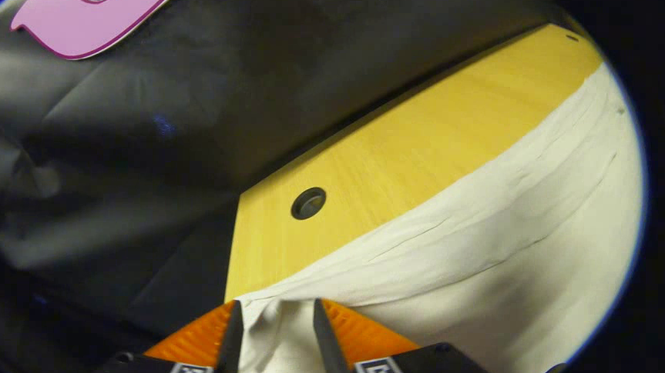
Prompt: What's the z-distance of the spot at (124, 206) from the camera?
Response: Estimated at 30.8cm.

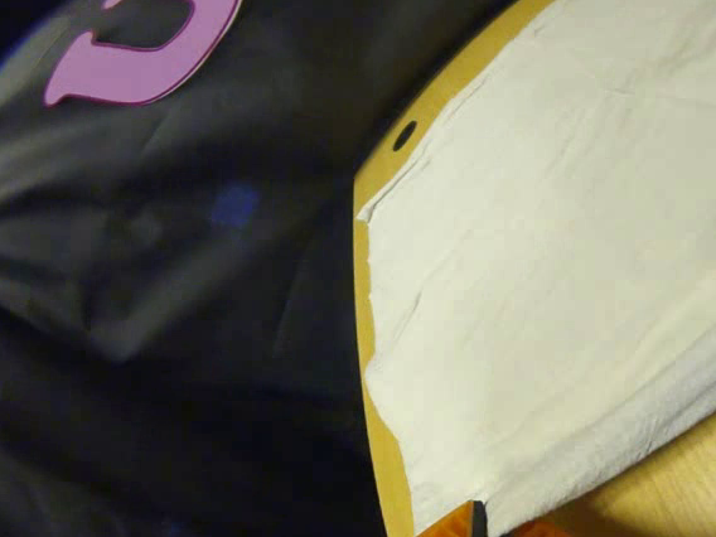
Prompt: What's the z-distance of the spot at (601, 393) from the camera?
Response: Estimated at 11.7cm.

